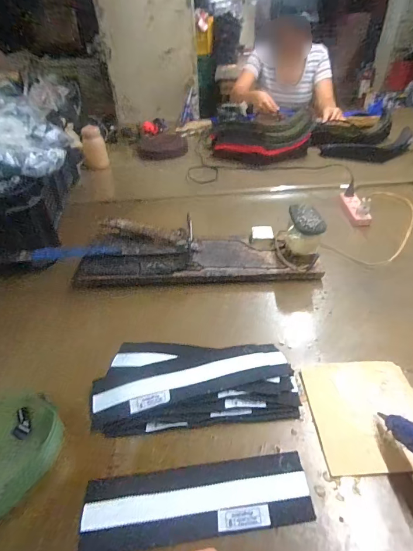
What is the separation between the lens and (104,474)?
0.42 meters

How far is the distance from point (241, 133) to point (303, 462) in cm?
111.2

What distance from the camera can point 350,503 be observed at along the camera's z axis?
1.272ft

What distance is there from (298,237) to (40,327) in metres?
0.61

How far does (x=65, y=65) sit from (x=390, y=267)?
2214 mm

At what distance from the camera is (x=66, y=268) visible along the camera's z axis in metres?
0.79

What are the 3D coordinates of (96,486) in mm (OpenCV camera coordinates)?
(-139, 267, 412)

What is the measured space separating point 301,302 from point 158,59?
5.108 ft

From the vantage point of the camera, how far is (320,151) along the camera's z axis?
127.6 centimetres

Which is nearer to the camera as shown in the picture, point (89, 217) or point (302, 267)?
point (302, 267)

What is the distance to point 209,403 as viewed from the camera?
0.48 m

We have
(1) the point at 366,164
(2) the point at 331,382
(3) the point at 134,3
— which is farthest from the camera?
(3) the point at 134,3

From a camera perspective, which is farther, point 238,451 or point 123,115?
point 123,115

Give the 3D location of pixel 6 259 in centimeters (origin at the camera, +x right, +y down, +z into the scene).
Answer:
(-45.4, -3.6, 74.1)

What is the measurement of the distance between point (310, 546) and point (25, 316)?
2.297ft

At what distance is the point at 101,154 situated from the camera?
1.28 metres

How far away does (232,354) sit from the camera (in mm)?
538

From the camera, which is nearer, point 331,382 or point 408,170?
point 331,382

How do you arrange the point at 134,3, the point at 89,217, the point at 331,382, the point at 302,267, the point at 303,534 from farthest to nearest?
the point at 134,3 > the point at 89,217 > the point at 302,267 > the point at 331,382 > the point at 303,534

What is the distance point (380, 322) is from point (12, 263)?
2.566 ft

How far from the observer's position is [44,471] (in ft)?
1.42

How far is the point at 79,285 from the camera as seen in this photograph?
73.6cm

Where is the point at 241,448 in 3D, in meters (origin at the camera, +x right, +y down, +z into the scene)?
(0.047, 0.233, 0.440)
